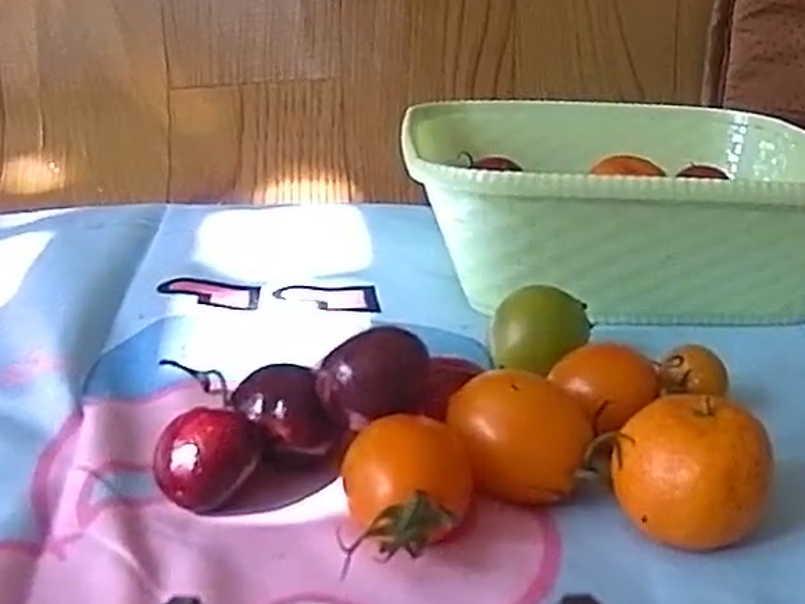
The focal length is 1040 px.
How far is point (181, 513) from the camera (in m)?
0.241
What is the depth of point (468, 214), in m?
0.329
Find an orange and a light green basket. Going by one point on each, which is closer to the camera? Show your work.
Orange: pixel (690, 468), depth ≈ 21.8 cm
Light green basket: pixel (759, 249), depth ≈ 32.8 cm
Compare the depths: 21.8 < 32.8
Closer: orange
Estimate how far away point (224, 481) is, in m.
0.237
